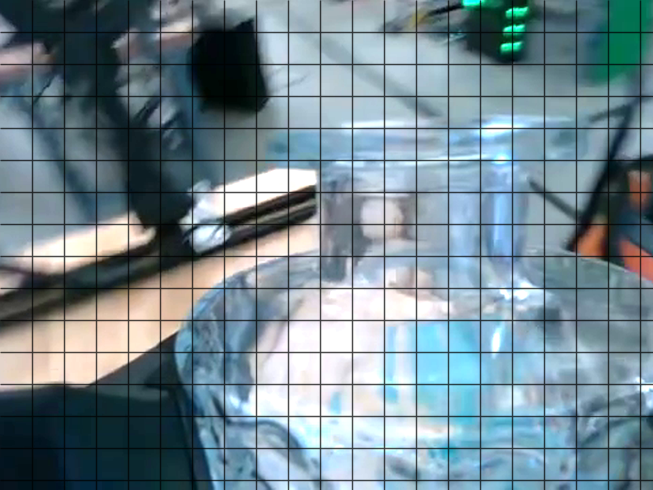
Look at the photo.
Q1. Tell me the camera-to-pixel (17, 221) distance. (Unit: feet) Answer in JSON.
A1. {"value_ft": 7.4}

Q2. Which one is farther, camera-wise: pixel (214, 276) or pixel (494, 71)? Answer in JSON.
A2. {"value": "pixel (494, 71)"}

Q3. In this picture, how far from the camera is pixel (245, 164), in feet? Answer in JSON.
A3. {"value_ft": 8.2}

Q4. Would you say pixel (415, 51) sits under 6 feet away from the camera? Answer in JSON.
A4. {"value": false}

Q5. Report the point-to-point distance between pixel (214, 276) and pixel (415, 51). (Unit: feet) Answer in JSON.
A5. {"value_ft": 10.7}

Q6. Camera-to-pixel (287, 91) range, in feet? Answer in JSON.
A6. {"value_ft": 10.2}

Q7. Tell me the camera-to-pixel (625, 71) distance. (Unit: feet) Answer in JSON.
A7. {"value_ft": 9.4}

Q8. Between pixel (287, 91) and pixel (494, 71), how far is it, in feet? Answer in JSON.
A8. {"value_ft": 4.9}

